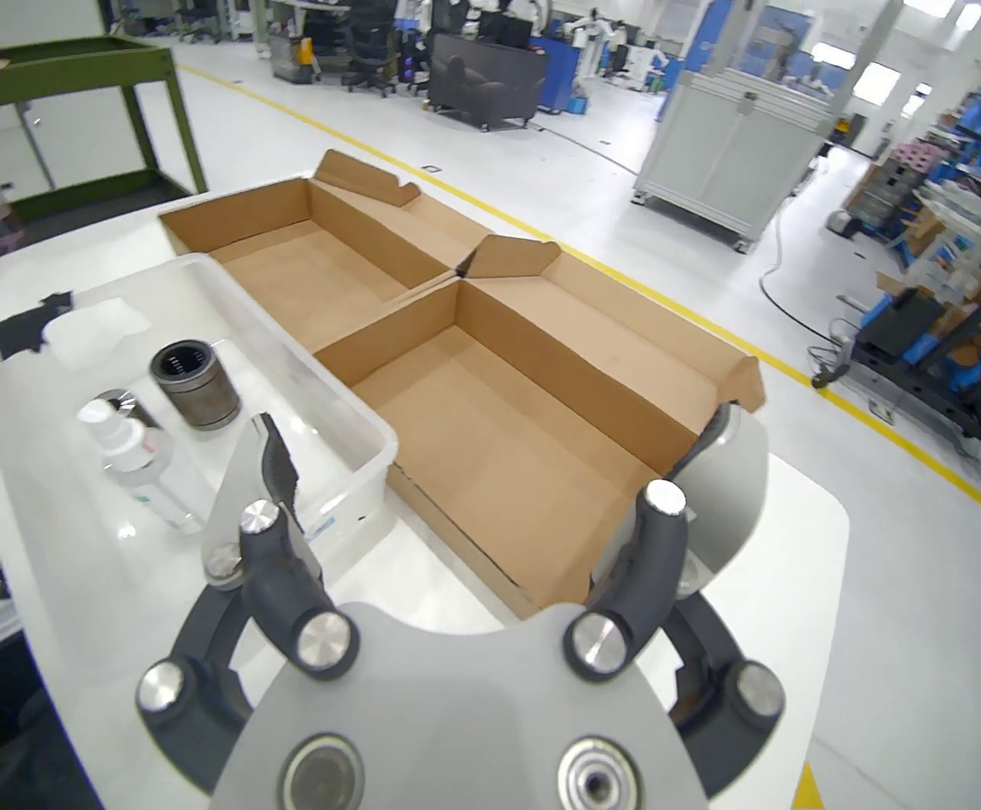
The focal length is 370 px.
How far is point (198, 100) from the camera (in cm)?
288.4
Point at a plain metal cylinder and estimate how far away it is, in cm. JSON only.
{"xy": [202, 412], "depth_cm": 31.9}
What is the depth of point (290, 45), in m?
3.623
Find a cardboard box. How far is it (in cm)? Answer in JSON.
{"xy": [533, 389], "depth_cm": 42.9}
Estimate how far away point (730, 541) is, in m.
0.081
